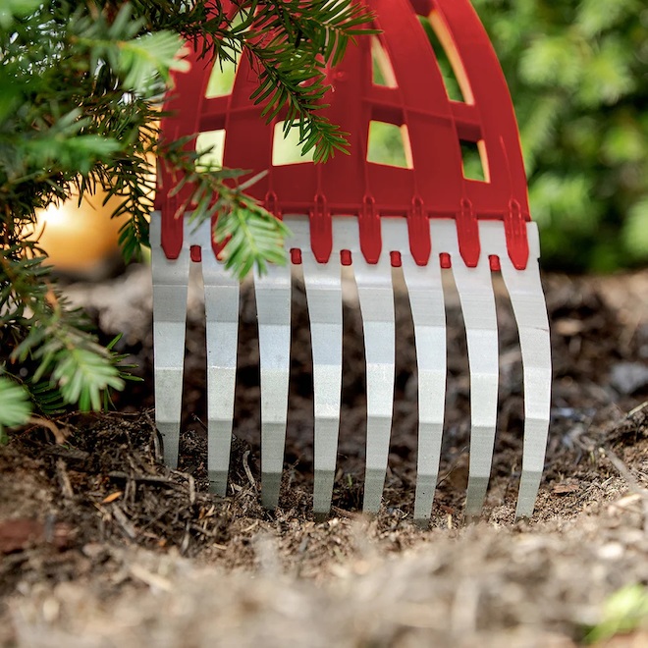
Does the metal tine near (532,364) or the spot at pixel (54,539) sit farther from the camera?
the metal tine near (532,364)
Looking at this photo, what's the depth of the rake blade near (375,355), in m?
0.476 m
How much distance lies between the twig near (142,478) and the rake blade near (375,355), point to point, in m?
0.110 m
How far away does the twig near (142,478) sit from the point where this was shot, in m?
0.444 m
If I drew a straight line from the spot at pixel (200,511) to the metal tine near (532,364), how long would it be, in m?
0.156 m
